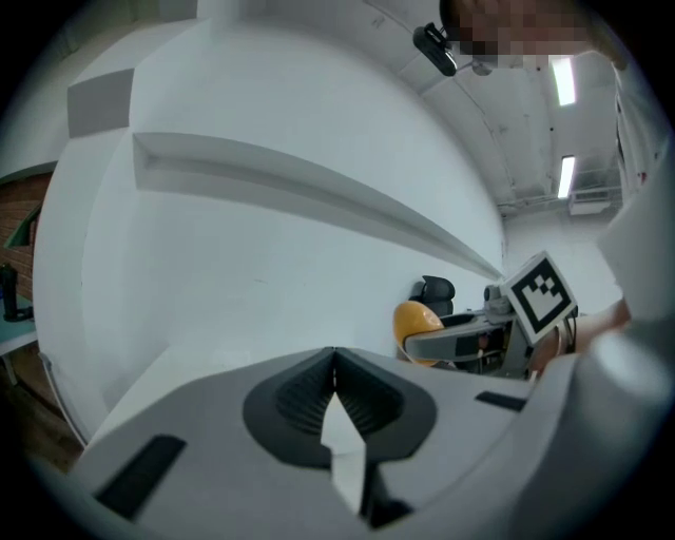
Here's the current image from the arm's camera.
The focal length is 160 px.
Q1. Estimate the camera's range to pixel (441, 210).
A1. Roughly 93.7 centimeters from the viewpoint.

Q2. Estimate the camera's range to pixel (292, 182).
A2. Roughly 60.9 centimeters from the viewpoint.

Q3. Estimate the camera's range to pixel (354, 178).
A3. Roughly 58.1 centimeters from the viewpoint.

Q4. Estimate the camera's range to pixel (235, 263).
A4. Roughly 51.3 centimeters from the viewpoint.

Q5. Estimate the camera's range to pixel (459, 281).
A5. Roughly 139.2 centimeters from the viewpoint.

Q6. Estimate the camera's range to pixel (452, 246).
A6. Roughly 124.5 centimeters from the viewpoint.

